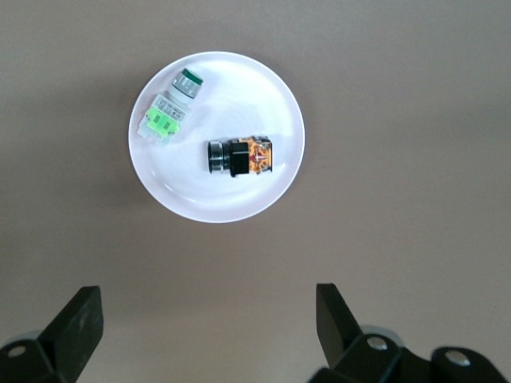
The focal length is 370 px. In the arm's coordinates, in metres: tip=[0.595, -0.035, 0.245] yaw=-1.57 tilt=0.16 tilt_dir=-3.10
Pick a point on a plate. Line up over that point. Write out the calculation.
Plate: at (242, 101)
Spot straight below the gripper: (218, 158)
Offset right in the picture ~ 0.026 m
Offset up in the picture ~ 0.055 m
Picture right, in the arm's axes = (cos(yaw), sin(yaw)) = (cos(-1.57), sin(-1.57)) = (0.001, -1.000)
Picture up, in the arm's axes = (-sin(yaw), cos(yaw)) = (1.000, 0.001)
Move = offset right * picture right + offset up * picture up = 0.026 * (0.001, -1.000) + 0.055 * (1.000, 0.001) = (0.055, -0.026) m
Goal = tip + move = (0.595, -0.035) + (0.055, -0.026) = (0.650, -0.061) m
Distance to move = sqrt(0.055**2 + (-0.026)**2) = 0.061 m
Lined up before the move (within 0.02 m)? 0.061 >= 0.02, so no
